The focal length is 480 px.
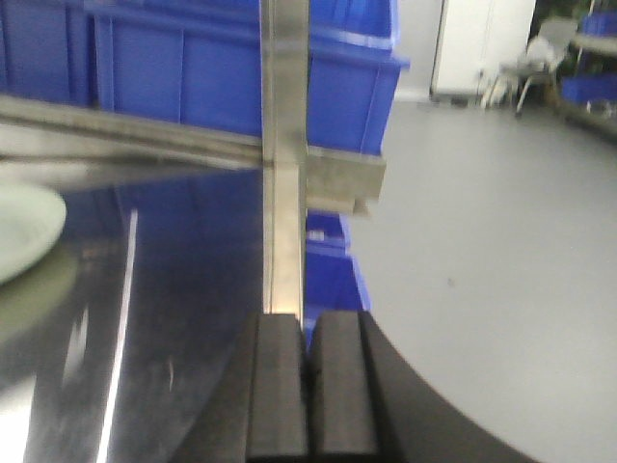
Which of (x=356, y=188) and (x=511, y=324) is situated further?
(x=511, y=324)

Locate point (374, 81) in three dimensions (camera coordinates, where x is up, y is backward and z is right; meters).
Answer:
(0.189, -0.673, 0.095)

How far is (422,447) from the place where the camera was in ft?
0.224

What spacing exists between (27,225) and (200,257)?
0.165 meters

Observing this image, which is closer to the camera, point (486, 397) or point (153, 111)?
point (153, 111)

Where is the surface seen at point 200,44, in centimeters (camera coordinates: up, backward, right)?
(23.7, -66.3, -14.9)

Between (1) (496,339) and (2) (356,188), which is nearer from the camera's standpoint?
(2) (356,188)

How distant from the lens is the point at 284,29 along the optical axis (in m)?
0.631

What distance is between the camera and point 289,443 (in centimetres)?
7.6

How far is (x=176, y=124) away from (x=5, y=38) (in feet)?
0.945

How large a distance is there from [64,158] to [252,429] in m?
0.702

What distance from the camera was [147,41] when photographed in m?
0.671

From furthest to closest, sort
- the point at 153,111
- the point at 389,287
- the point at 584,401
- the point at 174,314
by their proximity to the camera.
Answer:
the point at 389,287 > the point at 584,401 > the point at 153,111 > the point at 174,314

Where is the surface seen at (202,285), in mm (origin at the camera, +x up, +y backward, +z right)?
(-60, -412, -90)

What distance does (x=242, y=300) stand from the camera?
1.286 ft

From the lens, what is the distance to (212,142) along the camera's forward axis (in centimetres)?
68.7

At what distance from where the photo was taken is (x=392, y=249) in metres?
2.073

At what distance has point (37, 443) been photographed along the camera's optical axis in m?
0.256

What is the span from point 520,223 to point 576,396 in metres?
0.932

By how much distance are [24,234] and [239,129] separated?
1.077ft

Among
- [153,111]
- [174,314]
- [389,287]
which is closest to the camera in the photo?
[174,314]

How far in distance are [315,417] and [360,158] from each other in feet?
2.183

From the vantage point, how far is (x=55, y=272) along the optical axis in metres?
0.407
